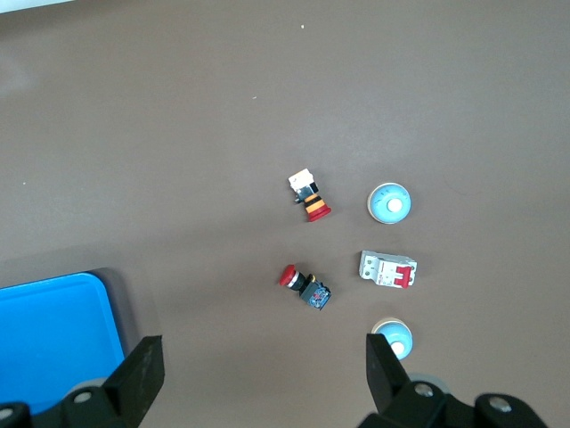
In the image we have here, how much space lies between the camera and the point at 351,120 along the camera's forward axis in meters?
0.529

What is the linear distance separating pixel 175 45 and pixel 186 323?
44.6 cm

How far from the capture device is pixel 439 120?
52.3 centimetres

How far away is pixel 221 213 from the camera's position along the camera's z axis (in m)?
0.554

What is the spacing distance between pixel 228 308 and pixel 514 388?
1.611ft

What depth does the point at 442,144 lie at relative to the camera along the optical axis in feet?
1.728

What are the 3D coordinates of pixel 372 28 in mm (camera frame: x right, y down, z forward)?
(128, -279, 512)

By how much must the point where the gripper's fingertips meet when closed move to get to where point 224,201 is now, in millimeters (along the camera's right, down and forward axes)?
(-89, -81, 388)

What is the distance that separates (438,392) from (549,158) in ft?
1.862

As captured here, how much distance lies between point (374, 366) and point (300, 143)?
0.437 m

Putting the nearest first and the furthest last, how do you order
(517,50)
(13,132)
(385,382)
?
(385,382)
(517,50)
(13,132)

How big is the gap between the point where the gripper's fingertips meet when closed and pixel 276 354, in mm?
448

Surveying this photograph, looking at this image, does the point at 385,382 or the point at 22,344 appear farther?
the point at 22,344

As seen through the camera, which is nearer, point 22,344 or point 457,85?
point 457,85

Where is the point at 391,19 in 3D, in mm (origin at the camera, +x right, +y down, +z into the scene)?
(156, -292, 510)

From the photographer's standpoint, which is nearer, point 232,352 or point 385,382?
point 385,382

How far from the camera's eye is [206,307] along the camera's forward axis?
0.573m

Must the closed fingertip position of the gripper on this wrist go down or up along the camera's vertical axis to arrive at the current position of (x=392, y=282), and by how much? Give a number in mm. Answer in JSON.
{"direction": "down", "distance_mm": 35}

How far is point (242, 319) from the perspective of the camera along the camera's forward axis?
1.879 feet

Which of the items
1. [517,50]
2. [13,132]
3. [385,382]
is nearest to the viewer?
[385,382]

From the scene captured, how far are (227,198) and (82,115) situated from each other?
0.267m

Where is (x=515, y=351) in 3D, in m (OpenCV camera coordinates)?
(0.373, 0.223, 0.558)

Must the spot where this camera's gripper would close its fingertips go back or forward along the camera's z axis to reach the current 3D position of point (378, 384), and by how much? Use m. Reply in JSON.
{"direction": "back", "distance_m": 0.035}

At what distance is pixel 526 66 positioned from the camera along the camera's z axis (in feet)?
1.668

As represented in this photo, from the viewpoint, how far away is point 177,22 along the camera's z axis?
1.718 feet

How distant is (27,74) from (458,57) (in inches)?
26.38

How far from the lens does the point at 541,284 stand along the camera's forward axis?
21.41 inches
